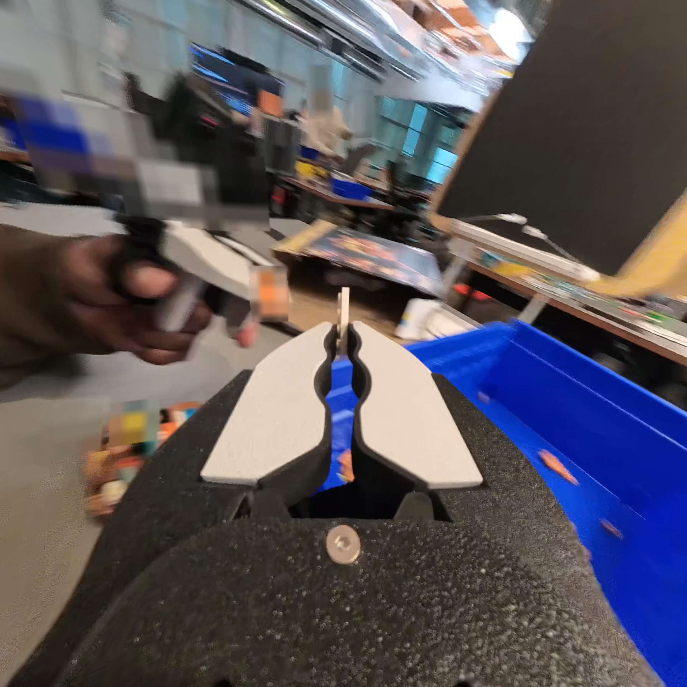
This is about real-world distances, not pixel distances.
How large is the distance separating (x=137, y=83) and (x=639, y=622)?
4417 millimetres

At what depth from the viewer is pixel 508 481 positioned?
2.54 inches

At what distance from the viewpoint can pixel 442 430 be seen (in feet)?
0.249

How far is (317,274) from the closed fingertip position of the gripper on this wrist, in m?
0.452

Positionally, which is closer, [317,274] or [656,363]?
[317,274]

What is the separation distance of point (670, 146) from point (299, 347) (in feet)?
1.645

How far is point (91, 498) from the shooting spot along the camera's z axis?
166 millimetres

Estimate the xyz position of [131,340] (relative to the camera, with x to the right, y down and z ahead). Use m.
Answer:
(-0.154, -0.002, 0.210)

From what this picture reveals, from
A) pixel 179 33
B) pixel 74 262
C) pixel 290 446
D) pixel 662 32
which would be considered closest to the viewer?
pixel 290 446

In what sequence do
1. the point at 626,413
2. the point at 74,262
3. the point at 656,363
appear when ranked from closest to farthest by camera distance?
1. the point at 74,262
2. the point at 626,413
3. the point at 656,363

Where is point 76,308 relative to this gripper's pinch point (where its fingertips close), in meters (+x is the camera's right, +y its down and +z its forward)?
(-0.183, -0.015, 0.054)

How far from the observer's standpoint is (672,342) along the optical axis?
1198 mm

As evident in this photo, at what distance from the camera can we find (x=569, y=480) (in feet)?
0.933

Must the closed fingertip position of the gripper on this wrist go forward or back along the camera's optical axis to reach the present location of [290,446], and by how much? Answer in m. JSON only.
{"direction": "back", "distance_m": 0.073}

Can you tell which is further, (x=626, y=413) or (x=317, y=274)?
(x=317, y=274)

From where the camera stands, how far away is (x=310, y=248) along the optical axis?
456 millimetres

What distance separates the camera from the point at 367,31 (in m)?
4.890

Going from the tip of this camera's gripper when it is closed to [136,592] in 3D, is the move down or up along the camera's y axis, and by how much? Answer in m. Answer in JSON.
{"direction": "down", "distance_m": 0.046}

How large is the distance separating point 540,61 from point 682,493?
0.562 meters

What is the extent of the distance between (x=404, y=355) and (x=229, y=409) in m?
0.061

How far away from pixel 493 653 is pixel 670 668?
0.634 ft

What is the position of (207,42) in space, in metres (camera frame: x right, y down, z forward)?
(-2.318, -5.132, 4.907)

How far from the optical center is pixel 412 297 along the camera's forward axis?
57.0cm

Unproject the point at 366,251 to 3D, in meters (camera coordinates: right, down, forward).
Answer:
(0.042, -0.167, 0.521)

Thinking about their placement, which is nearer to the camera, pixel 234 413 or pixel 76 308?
pixel 234 413

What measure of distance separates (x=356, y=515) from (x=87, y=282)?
0.742 ft

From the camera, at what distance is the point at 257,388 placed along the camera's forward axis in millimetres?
88
